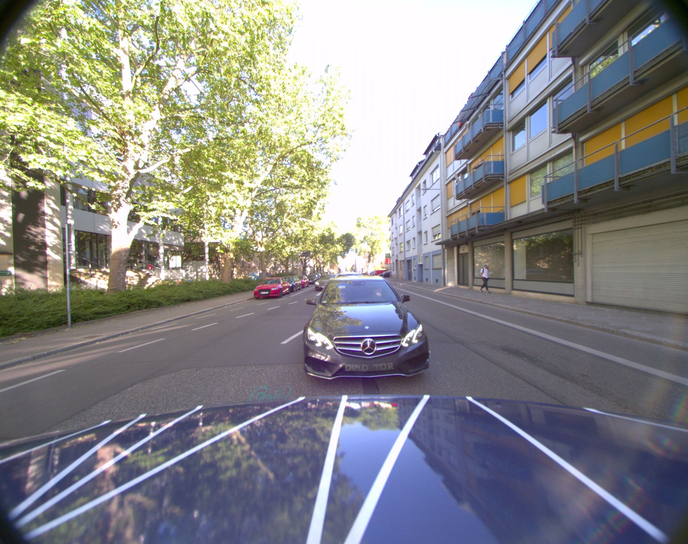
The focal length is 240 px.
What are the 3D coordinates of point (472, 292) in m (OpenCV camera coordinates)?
(8.30, 1.18, 15.83)

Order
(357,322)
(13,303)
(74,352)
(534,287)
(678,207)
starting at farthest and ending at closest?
1. (534,287)
2. (13,303)
3. (678,207)
4. (74,352)
5. (357,322)

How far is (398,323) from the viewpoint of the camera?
12.0 ft

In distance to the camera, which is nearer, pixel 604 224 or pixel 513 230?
pixel 604 224

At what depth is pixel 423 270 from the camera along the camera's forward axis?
27714 mm

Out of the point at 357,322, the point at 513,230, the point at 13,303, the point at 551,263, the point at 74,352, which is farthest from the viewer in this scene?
the point at 551,263

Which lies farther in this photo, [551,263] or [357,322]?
[551,263]

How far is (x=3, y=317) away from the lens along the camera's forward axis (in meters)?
6.44

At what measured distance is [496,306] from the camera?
10419 millimetres

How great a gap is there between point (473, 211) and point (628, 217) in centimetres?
970

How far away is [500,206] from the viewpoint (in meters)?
13.7

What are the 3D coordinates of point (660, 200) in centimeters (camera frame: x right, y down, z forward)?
(875, -205, 671)

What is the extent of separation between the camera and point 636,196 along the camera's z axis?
6959 mm

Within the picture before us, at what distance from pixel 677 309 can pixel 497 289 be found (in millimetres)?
7830

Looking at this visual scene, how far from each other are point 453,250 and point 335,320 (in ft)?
64.1

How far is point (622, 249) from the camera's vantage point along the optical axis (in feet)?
25.2

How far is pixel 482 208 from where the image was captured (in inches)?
613

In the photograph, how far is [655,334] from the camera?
5594 millimetres

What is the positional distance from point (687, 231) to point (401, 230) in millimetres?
33270

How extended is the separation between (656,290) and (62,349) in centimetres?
1600

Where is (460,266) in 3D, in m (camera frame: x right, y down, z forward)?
(8.94, -0.67, 18.67)

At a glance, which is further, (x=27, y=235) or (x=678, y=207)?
(x=27, y=235)

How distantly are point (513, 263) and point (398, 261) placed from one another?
3132cm
